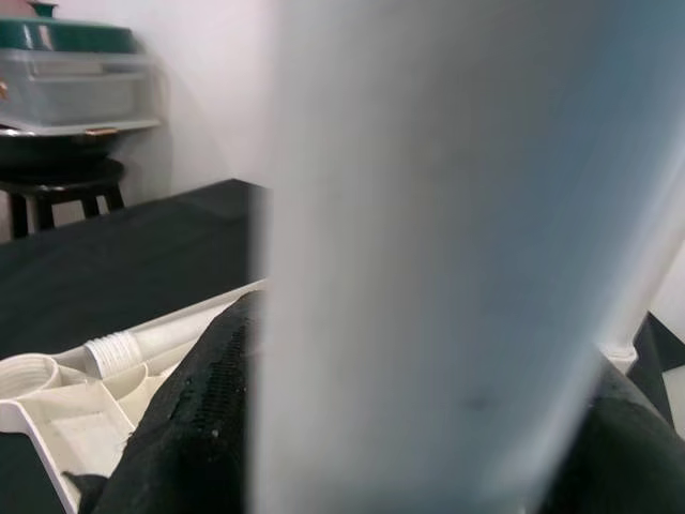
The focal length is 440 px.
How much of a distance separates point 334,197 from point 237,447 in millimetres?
39

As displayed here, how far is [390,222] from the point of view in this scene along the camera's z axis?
0.200 ft

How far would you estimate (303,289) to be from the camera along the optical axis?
0.227ft

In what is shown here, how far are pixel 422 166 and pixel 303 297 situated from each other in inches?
1.08

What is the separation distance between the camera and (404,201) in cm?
5.9

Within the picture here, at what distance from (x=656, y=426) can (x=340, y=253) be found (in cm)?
5.3

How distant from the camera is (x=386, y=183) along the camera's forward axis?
6.0cm

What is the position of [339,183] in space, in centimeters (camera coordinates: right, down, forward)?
(-0.1, -1.1, 6.3)

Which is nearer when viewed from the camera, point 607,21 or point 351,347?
point 607,21

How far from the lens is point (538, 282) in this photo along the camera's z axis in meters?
0.06

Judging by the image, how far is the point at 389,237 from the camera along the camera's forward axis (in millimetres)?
61

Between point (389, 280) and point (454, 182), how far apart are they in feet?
0.05

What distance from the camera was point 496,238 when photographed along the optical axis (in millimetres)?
56

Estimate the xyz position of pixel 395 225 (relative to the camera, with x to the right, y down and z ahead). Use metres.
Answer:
(0.007, -0.005, 0.061)

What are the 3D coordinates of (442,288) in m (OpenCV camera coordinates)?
(0.013, 0.004, 0.061)

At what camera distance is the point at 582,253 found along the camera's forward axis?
5.7 cm

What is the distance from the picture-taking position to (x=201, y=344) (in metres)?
0.07

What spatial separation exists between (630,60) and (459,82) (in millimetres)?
19

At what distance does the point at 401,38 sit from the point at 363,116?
0.01 meters
